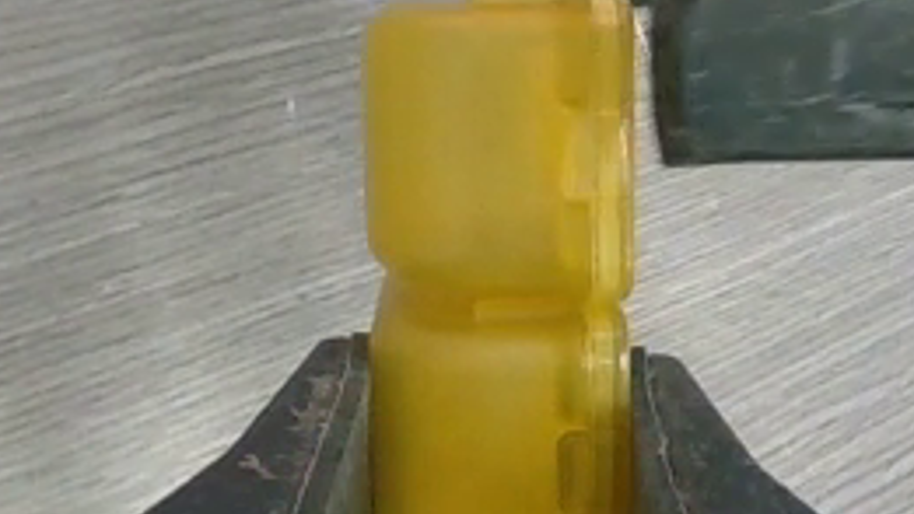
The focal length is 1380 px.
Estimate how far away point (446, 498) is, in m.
0.124
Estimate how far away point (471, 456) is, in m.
0.124
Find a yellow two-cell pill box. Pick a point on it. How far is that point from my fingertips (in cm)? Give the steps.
Where the fingertips would meet: at (487, 383), depth ≈ 14.9 cm
Yellow two-cell pill box: at (495, 89), depth ≈ 12.0 cm
Ahead = object depth - fingertip depth = 12.0 - 14.9 = -2.9 cm
Right of the fingertips ≈ 0.1 cm
Down from the fingertips ≈ -2.9 cm
Distance = sqrt(ahead^2 + right^2 + down^2) = sqrt((-2.9)^2 + 0.1^2 + (-2.9)^2) = 4.1 cm
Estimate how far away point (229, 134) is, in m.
0.294
